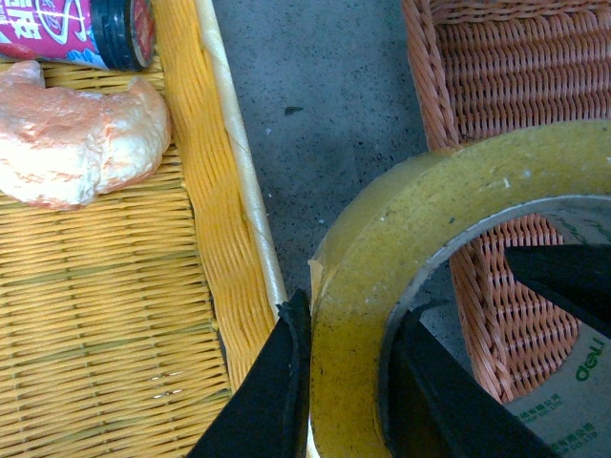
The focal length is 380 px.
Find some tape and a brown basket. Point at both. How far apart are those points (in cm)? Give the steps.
Tape: at (435, 200), depth ≈ 7.5 cm
Brown basket: at (499, 67), depth ≈ 27.2 cm
Gap in the image plane ≈ 16.1 cm
Depth gap = 27.2 - 7.5 = 19.7 cm
Distance = √(gap in the image plane² + depth gap²) = √(16.1² + 19.7²) = 25.4 cm
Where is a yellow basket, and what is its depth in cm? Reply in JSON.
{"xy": [121, 288], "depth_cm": 22.3}
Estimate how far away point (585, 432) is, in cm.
11.1
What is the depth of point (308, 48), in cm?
26.8
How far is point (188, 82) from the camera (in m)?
0.206
